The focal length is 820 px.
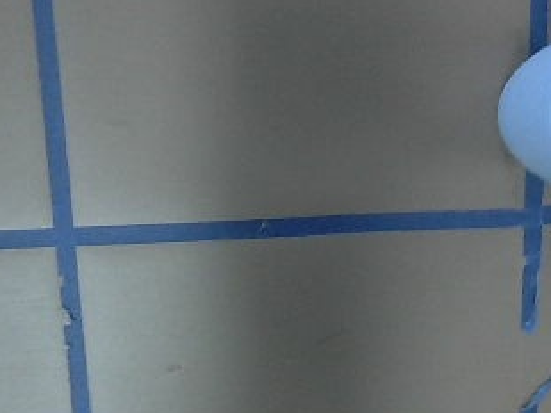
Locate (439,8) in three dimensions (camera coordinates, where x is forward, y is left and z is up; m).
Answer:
(0.413, -0.080, 0.097)

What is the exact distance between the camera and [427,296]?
432mm

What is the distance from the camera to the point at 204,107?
414 mm

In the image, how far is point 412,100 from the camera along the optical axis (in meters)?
0.418

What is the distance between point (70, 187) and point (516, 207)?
228 millimetres

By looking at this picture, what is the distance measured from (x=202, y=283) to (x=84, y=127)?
0.322 feet

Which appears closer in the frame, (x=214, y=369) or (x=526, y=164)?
(x=526, y=164)

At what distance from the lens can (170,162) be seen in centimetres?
41.7

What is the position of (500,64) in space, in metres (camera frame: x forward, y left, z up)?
(0.418, -0.112, 0.070)

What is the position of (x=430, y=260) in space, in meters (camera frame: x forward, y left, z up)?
(0.430, -0.081, -0.028)

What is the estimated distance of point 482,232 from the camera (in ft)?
1.407

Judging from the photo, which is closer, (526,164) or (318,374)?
(526,164)

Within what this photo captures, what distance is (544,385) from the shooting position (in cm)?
44.1

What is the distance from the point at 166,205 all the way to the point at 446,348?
0.545 ft

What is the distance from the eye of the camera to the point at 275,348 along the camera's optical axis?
432mm

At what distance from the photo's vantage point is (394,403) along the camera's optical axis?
439 millimetres

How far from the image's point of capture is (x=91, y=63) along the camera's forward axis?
409 mm

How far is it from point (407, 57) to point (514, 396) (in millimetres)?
190

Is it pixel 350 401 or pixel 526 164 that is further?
pixel 350 401

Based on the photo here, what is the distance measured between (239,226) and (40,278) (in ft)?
0.348

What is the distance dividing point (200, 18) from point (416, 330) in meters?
0.194
